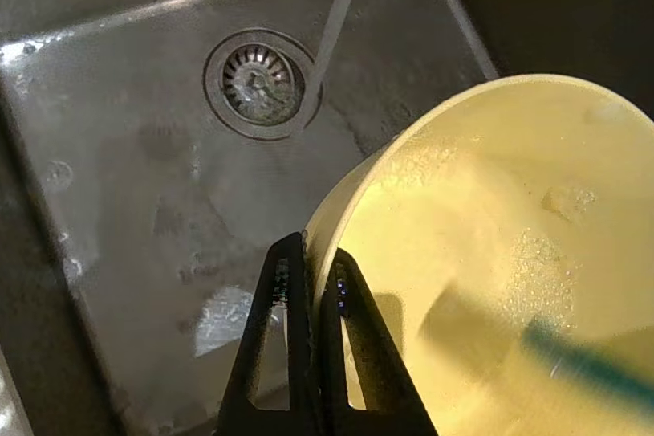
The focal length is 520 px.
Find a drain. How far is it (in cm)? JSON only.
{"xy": [257, 63], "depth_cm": 51.3}
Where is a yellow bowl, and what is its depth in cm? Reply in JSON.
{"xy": [526, 200], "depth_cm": 16.8}
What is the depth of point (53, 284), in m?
0.41
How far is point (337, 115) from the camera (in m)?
0.52
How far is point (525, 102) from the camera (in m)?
0.13
